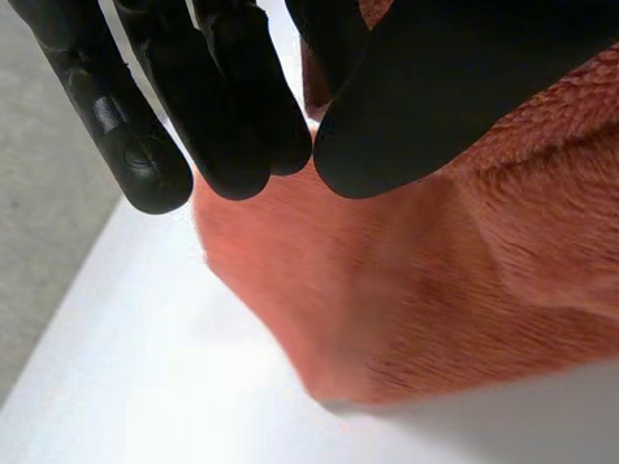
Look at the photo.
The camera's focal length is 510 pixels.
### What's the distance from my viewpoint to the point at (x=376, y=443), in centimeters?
approx. 20.0 centimeters

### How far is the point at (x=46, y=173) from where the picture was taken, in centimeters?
approx. 57.7 centimeters

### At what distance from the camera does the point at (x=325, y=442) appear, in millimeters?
approx. 218 millimeters

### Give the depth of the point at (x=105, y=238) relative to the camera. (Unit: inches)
approx. 23.4 inches

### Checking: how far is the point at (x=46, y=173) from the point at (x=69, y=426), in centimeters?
approx. 29.9 centimeters

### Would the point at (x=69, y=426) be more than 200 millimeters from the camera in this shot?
yes

